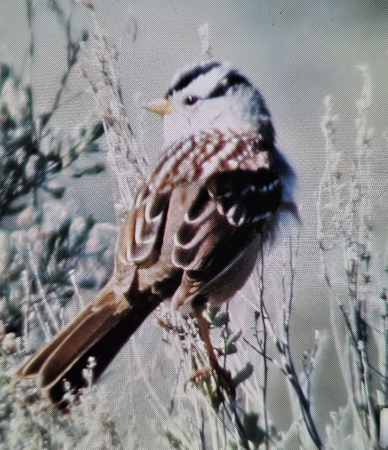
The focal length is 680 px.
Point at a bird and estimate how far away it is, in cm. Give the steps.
Position in the image: (185, 222)
Edges: (58, 403), (258, 93)
Apparent size = sqrt((258 - 58)**2 + (403 - 93)**2) = 369 px
Real size ~ 14.0 cm
Depth = focal length * real size / apparent size = 680 * 14.0 / 369 = 25.8 cm
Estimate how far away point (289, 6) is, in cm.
27.7
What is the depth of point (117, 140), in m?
0.262
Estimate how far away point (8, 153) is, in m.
0.258
